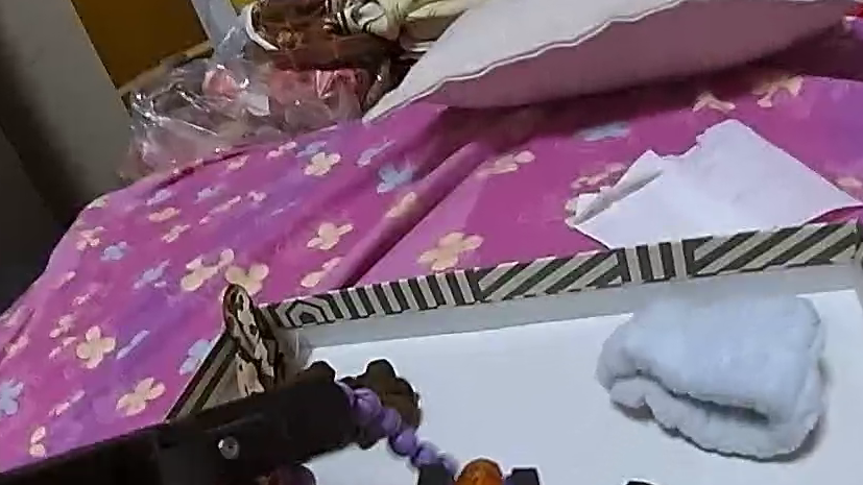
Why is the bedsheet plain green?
It isn't; the bedsheet is pinkish purple with a flower pattern.
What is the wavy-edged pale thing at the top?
A pillow
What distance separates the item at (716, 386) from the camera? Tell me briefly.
Maybe 20.1 cm.
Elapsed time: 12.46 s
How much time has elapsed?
12.46 s
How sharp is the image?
It is rather soft and grainy, with little fine detail.
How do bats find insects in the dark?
Many bats use echolocation, making calls and listening for the echoes.
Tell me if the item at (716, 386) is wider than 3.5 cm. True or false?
true
